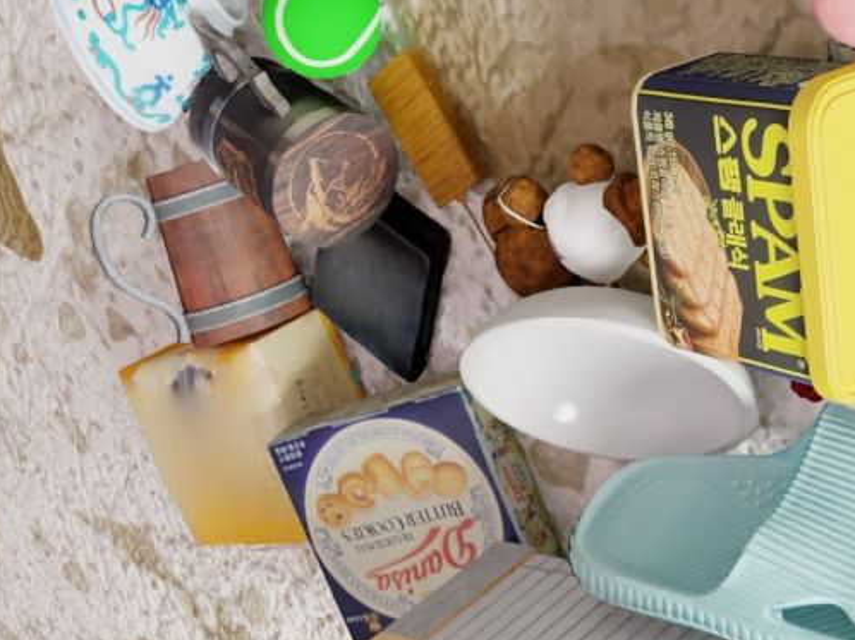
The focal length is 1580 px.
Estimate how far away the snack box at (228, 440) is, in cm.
107.6
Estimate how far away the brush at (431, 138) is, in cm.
87.1
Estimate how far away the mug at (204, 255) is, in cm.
100.1
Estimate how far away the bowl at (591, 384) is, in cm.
78.8
